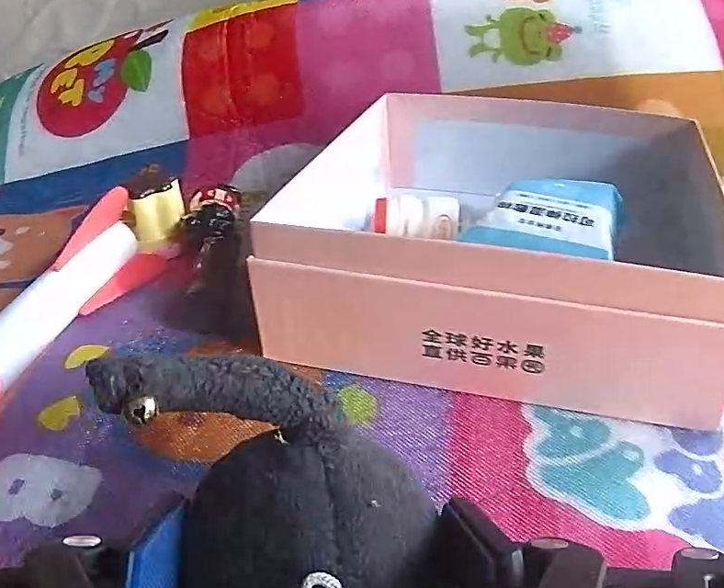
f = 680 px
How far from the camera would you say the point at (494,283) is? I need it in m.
0.250
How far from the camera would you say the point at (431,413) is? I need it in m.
0.272
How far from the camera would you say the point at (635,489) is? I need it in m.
0.229
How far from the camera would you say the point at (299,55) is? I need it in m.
0.490
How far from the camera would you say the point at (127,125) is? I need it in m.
0.538
